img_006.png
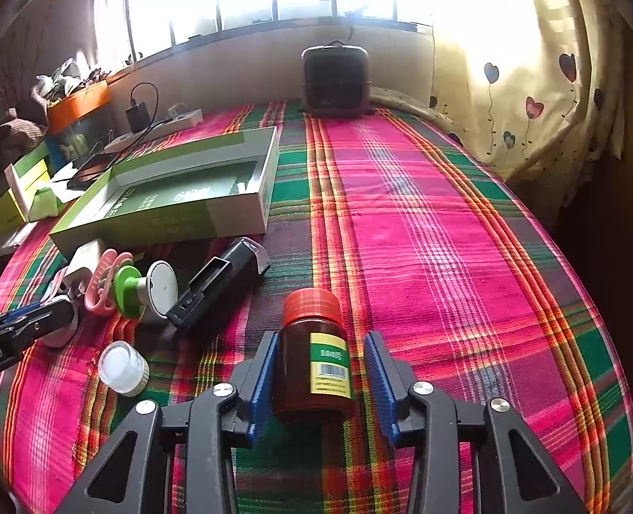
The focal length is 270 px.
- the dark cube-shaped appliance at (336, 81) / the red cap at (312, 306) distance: 40.5 cm.
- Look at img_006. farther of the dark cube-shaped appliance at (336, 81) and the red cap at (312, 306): The dark cube-shaped appliance.
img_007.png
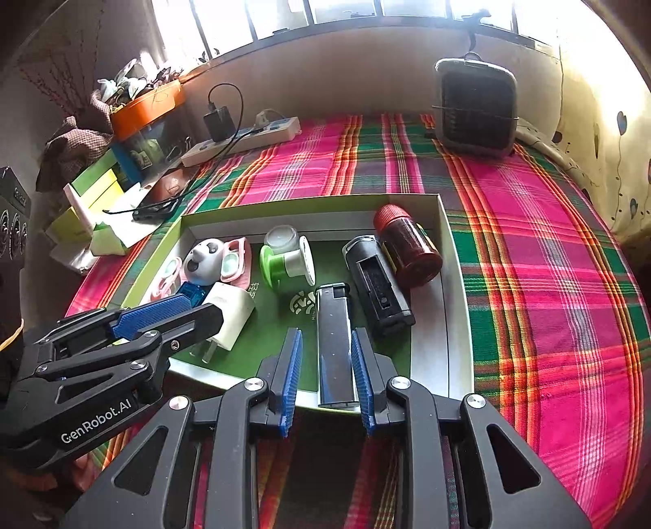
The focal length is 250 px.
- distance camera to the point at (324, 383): 11.0 cm.
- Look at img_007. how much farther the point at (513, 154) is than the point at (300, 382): 12.6 cm.
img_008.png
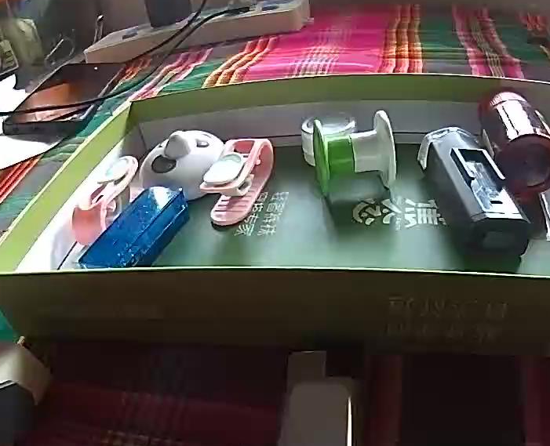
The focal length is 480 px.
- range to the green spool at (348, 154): 19.8 cm.
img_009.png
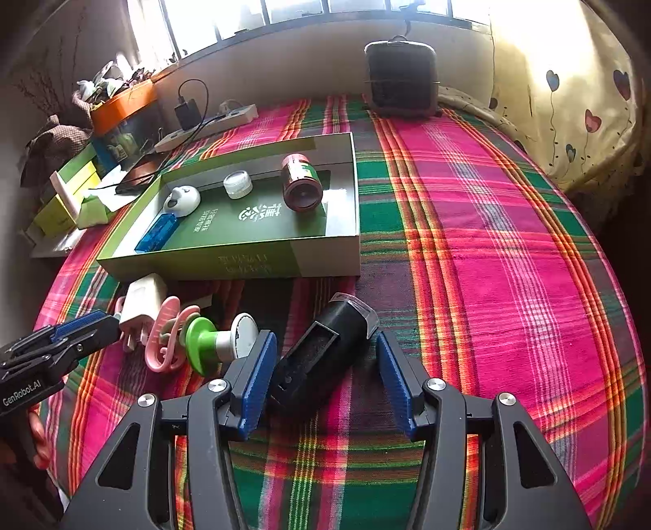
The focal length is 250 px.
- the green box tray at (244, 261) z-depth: 15.1 cm.
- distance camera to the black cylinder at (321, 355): 10.8 cm.
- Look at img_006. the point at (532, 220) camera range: 19.4 cm.
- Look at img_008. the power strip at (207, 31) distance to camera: 48.7 cm.
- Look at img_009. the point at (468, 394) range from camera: 10.1 cm.
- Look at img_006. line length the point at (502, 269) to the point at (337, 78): 38.1 cm.
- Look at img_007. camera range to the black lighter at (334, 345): 13.0 cm.
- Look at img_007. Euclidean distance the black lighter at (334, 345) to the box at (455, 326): 6.7 cm.
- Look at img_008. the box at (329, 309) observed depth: 13.3 cm.
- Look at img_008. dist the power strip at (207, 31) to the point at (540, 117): 38.7 cm.
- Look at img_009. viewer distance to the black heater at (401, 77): 27.8 cm.
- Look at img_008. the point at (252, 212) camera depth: 21.2 cm.
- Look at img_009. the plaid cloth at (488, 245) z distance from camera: 15.5 cm.
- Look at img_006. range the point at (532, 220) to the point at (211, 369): 29.1 cm.
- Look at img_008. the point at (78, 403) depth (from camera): 15.2 cm.
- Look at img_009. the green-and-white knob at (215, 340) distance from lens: 11.4 cm.
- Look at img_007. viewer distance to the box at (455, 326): 12.1 cm.
